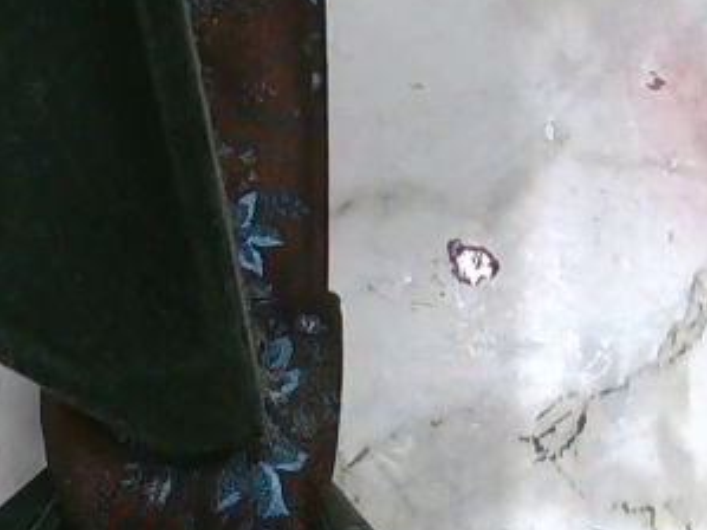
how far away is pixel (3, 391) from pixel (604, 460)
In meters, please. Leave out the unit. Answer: 0.106
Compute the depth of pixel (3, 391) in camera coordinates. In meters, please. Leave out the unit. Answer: 0.153
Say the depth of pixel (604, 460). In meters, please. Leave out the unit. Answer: 0.167
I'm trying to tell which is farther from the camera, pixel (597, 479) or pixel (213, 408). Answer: pixel (597, 479)
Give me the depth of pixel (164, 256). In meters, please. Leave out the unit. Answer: 0.094
